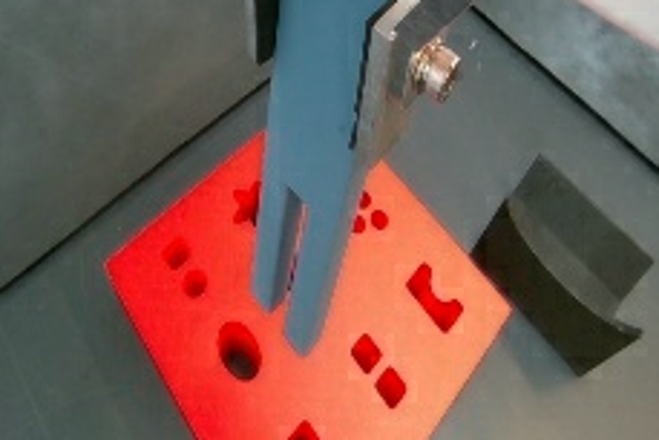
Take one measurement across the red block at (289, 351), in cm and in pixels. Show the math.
Physical size ≈ 22.4 cm
Opposite edges: (193, 432), (438, 228)
Size in the image = √((438 - 193)² + (432 - 228)²) = 319 px
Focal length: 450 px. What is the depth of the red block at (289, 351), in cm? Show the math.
Distance = focal length × physical size / size in the image = 450 × 22.4 / 319 = 31.6 cm
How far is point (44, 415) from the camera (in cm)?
33.3
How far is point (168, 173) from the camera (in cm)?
43.9
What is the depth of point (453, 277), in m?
0.358
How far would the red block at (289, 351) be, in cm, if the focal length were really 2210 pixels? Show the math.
Distance = focal length × physical size / size in the image = 2210 × 22.4 / 319 = 155.2 cm
